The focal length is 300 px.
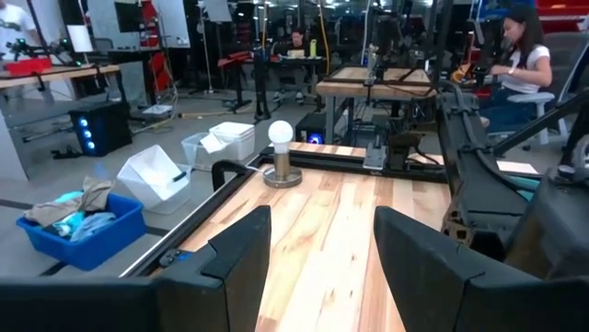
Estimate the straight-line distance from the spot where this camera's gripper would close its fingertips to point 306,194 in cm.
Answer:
61.4

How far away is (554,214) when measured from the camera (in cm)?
17.5

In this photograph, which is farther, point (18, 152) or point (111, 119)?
point (111, 119)

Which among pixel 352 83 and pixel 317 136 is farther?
pixel 317 136

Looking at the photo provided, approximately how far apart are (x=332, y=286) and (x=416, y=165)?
469 mm

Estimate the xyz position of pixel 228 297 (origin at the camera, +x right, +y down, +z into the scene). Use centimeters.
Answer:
(-1.4, 2.6, 6.1)

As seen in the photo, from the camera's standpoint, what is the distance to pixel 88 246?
1715mm

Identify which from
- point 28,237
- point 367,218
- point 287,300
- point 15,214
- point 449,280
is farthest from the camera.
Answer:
point 15,214

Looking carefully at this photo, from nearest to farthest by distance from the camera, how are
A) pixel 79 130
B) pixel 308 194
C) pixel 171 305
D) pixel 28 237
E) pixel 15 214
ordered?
pixel 171 305, pixel 308 194, pixel 28 237, pixel 15 214, pixel 79 130

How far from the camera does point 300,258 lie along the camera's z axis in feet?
1.696

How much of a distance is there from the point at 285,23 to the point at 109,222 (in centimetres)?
369.1

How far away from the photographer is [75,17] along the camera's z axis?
140.34 inches

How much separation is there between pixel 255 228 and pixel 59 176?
3.650m

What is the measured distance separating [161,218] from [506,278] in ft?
7.750

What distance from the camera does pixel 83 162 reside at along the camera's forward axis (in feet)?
10.500

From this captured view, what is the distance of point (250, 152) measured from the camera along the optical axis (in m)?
3.073

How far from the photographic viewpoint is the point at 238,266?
6.7cm

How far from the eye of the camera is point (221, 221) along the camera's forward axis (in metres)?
0.622

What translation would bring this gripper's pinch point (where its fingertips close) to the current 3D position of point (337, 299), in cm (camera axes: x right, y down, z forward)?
(4.8, 17.2, 32.7)

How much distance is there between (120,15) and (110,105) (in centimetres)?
130.1

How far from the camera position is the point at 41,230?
182.0 cm

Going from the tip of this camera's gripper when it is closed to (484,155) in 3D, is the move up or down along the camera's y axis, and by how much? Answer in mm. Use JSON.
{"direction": "up", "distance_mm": 34}

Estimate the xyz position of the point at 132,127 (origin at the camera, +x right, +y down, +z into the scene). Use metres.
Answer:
(-2.230, -0.560, 4.014)

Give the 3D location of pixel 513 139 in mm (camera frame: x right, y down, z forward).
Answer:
(486, -66, 662)

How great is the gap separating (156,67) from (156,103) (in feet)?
1.757

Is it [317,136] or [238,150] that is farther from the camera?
[238,150]

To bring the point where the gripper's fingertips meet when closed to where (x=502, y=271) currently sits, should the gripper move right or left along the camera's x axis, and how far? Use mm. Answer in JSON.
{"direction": "right", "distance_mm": 33}
